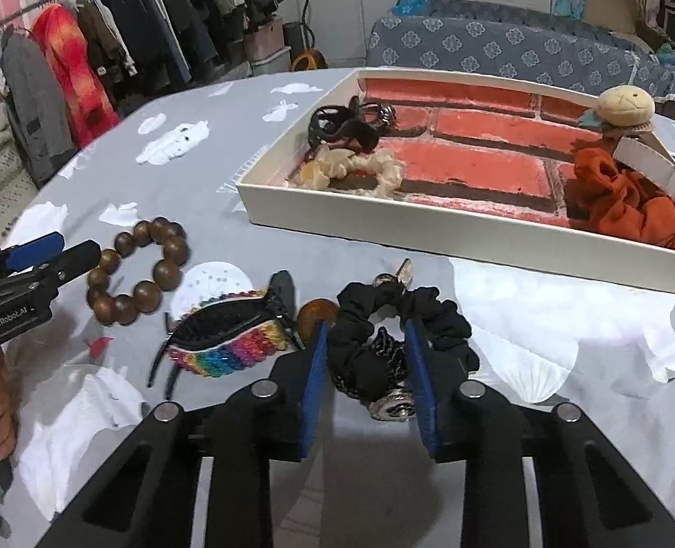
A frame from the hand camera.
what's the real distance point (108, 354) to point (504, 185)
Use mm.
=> Roughly 288 millimeters
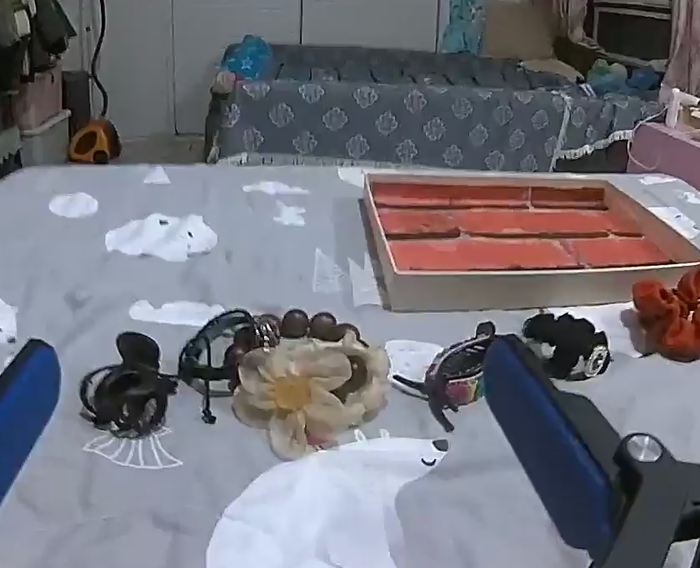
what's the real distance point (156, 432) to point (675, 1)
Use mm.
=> Roughly 2960 millimeters
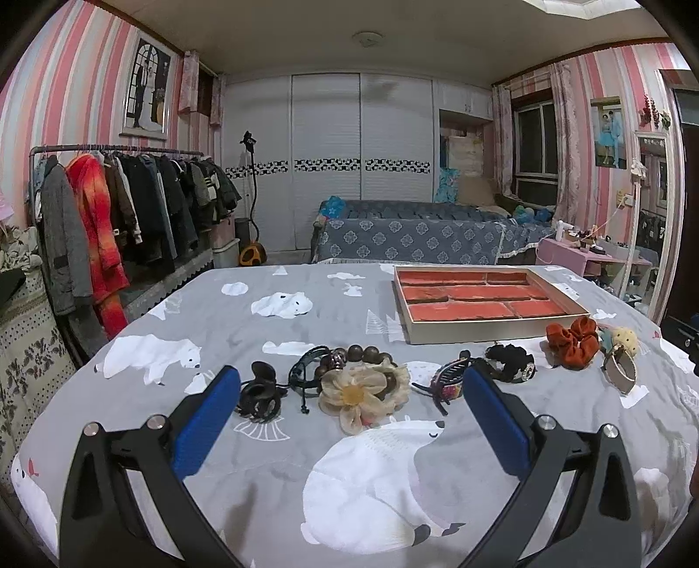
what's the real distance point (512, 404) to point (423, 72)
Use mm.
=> Roughly 4143 millimeters
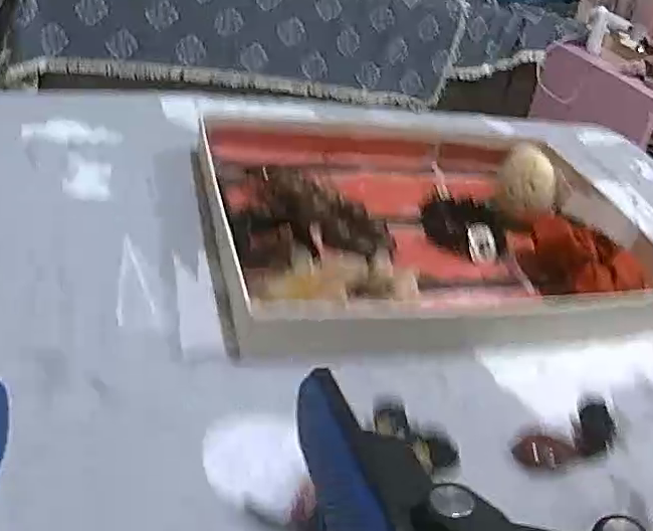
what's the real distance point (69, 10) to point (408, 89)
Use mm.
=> Roughly 1002 millimeters
